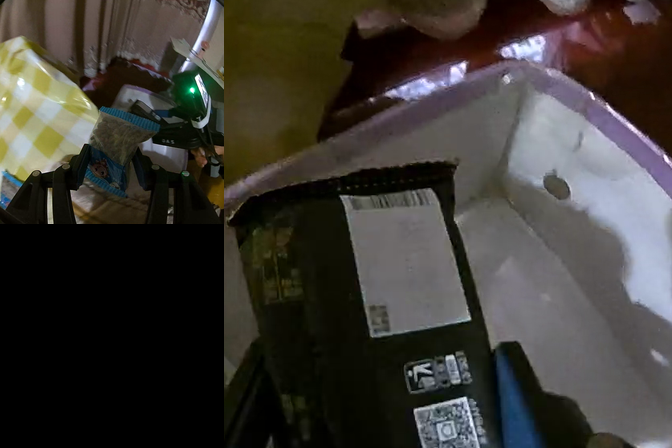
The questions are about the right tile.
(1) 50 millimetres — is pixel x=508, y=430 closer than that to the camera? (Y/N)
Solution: N
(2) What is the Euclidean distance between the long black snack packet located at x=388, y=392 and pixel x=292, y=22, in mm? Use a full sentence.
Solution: The straight-line distance between the long black snack packet located at x=388, y=392 and pixel x=292, y=22 is 349 millimetres.
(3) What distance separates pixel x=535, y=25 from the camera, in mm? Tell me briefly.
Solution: Looking through the camera, pixel x=535, y=25 is about 1089 millimetres away.
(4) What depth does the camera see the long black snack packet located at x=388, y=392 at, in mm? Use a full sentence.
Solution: The camera's distance to the long black snack packet located at x=388, y=392 comes out to 101 millimetres.
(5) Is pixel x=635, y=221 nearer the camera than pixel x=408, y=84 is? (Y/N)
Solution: Y
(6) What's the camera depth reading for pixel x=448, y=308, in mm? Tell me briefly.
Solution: The distance between the lens and pixel x=448, y=308 is 115 millimetres.
